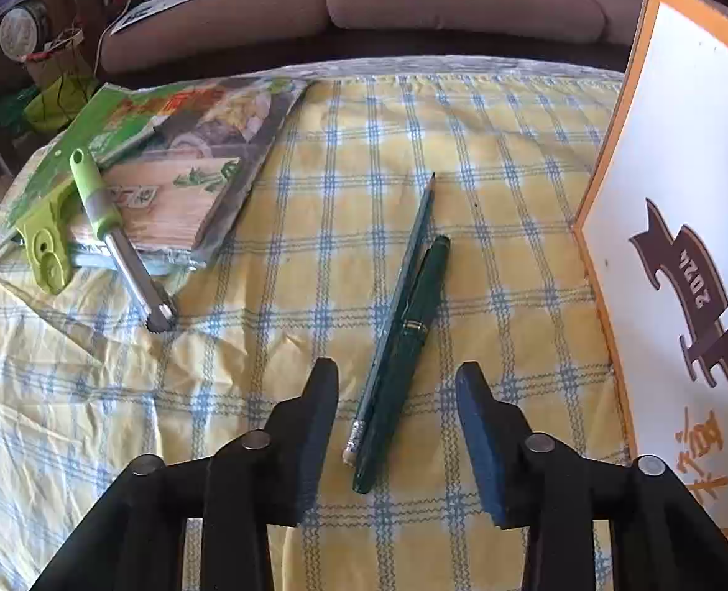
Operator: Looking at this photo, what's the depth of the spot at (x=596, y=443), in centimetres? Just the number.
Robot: 14.1
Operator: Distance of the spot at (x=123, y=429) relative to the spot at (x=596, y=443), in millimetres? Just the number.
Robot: 227
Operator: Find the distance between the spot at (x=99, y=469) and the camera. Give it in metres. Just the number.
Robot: 0.148
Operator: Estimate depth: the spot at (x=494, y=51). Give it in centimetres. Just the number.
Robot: 69.8
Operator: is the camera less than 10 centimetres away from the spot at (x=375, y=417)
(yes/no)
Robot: No.
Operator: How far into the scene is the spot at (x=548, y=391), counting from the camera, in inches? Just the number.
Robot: 6.2
